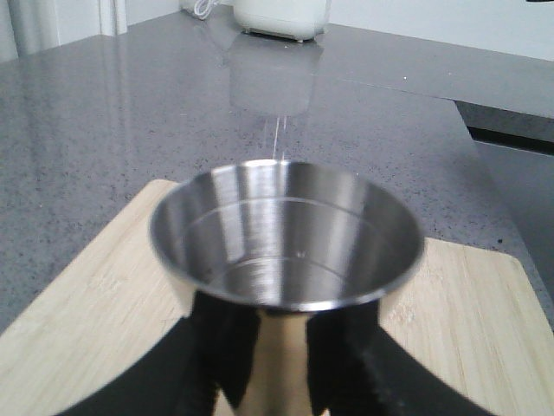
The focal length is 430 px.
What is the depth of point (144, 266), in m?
0.248
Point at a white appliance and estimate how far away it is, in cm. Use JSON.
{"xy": [281, 17], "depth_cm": 90.1}
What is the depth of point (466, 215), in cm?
38.8
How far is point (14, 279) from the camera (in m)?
0.249
